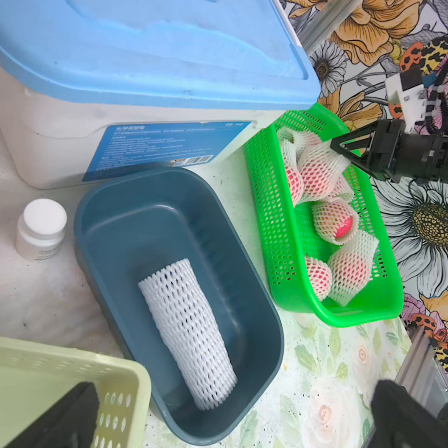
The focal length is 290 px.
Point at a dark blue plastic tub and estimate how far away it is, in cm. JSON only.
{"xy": [152, 218], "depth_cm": 35.4}
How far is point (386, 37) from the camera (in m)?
0.63
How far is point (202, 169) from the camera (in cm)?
43.9
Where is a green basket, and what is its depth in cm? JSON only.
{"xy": [291, 239], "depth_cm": 37.3}
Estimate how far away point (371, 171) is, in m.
0.42
